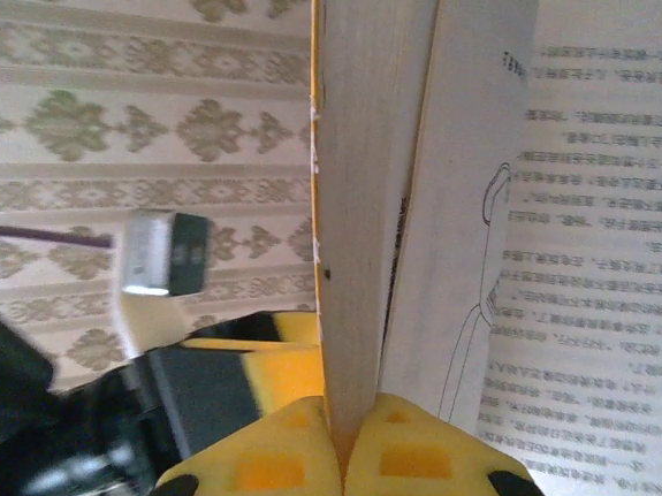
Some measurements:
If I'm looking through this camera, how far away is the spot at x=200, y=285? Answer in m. 0.243m.
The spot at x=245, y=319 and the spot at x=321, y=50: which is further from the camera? The spot at x=245, y=319.
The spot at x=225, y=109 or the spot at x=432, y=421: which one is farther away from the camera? The spot at x=225, y=109.
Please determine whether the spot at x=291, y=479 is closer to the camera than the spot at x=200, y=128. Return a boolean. True
